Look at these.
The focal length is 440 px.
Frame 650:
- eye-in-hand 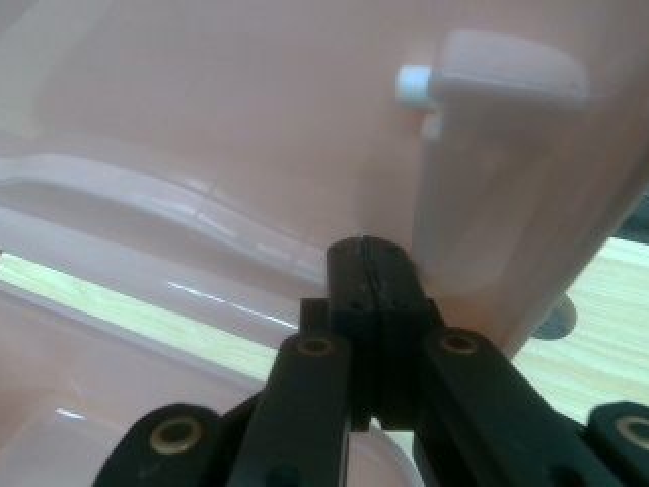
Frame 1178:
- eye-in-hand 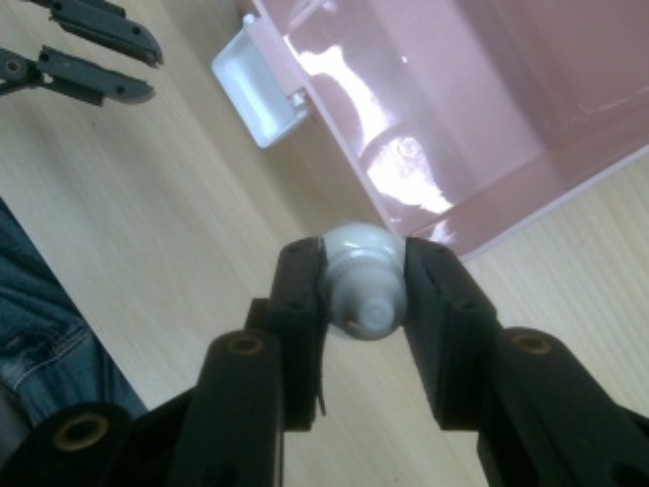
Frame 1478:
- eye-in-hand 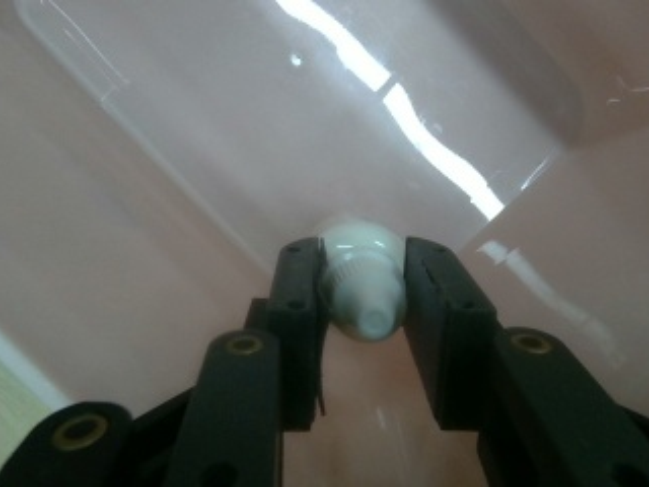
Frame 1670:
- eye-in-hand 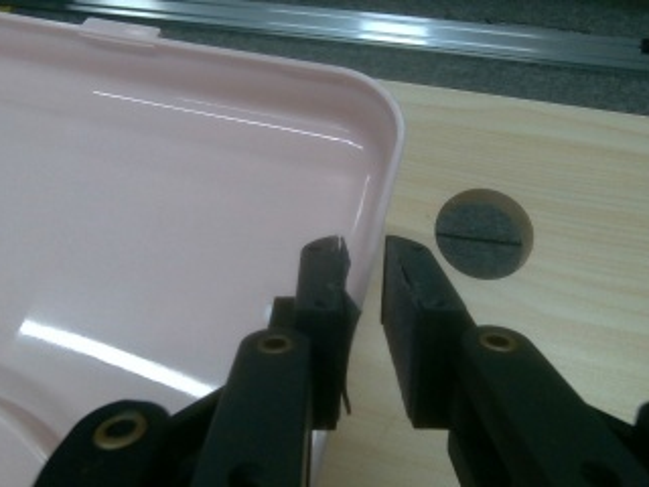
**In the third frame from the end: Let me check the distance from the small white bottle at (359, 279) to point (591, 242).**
276 mm

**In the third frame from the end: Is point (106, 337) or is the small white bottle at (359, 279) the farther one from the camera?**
point (106, 337)

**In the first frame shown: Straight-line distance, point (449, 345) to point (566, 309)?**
263 mm

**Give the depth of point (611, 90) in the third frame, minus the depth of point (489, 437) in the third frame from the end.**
89 mm

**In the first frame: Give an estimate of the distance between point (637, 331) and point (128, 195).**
300 mm

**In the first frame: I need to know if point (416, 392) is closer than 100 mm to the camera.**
yep

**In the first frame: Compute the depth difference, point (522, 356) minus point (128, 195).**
113 mm

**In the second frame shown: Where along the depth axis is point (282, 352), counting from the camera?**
75 mm

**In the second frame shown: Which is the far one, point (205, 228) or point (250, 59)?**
point (205, 228)

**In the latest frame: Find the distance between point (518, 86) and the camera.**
982 mm

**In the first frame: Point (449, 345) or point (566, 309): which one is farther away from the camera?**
point (566, 309)

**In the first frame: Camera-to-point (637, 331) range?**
275 mm

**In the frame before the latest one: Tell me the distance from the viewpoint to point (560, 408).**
54 mm

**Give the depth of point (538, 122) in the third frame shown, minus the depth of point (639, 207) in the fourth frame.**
-47 mm

